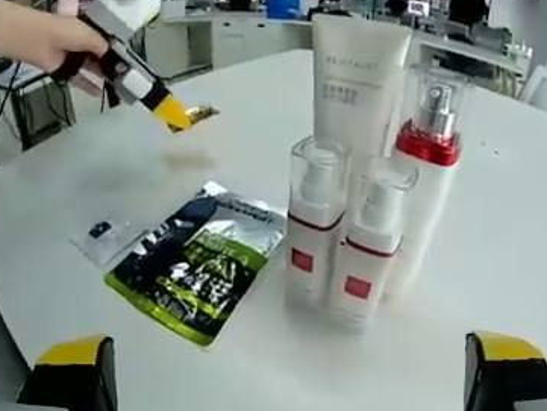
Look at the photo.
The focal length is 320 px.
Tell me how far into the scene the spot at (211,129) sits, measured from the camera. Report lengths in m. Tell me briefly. 0.492 metres.
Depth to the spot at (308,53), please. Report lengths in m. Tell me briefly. The depth is 1.042 metres.
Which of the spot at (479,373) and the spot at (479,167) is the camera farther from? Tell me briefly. Looks like the spot at (479,167).
